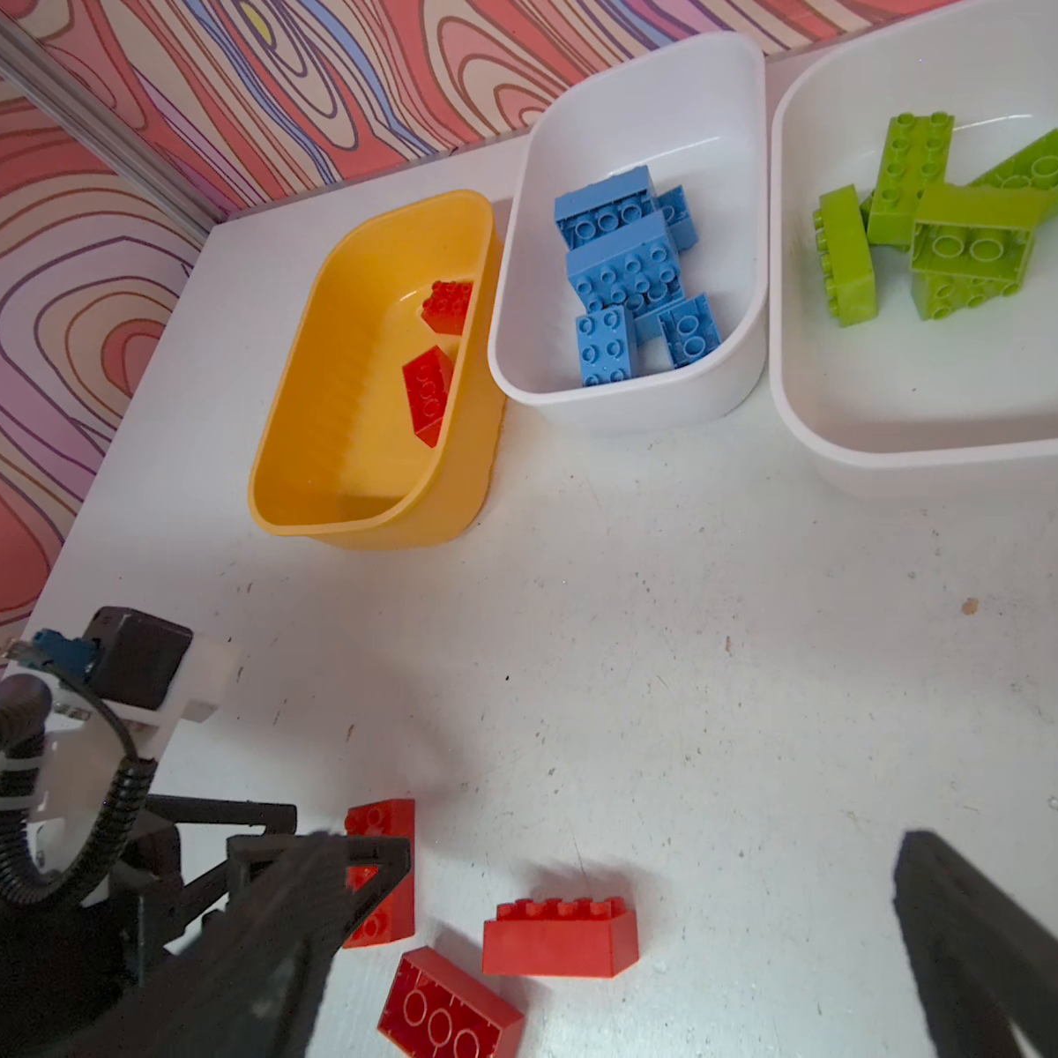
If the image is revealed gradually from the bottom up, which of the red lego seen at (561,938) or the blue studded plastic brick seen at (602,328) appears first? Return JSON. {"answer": "the red lego"}
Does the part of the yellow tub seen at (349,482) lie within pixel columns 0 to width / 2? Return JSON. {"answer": "yes"}
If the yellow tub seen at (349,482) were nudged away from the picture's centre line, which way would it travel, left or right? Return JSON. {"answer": "left"}
